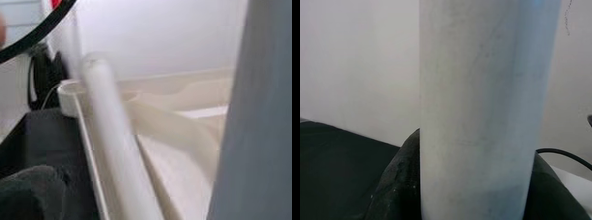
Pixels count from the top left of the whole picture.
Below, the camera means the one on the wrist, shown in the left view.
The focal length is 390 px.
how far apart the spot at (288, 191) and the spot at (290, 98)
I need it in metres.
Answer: About 0.022 metres, straight-line.
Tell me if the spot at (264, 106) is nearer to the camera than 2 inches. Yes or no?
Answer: no
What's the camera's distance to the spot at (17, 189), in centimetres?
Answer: It's 8.0 centimetres away.
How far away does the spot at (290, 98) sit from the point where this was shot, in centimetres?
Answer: Approximately 7.9 centimetres.
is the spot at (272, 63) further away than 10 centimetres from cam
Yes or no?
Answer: no
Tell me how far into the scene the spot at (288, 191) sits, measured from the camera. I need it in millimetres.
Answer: 86 millimetres or so.
